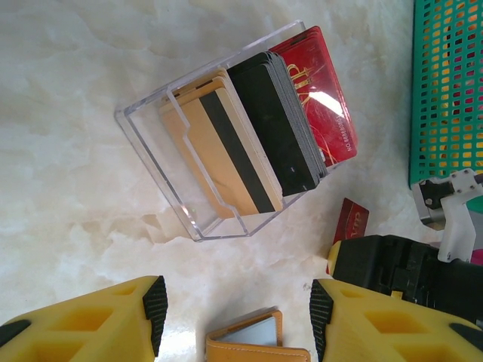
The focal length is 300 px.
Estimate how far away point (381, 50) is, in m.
0.365
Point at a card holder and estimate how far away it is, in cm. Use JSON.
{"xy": [220, 351], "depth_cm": 21.4}
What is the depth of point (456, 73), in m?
0.358
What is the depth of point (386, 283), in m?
0.239
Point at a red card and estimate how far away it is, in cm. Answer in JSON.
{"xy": [306, 56], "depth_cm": 18.8}
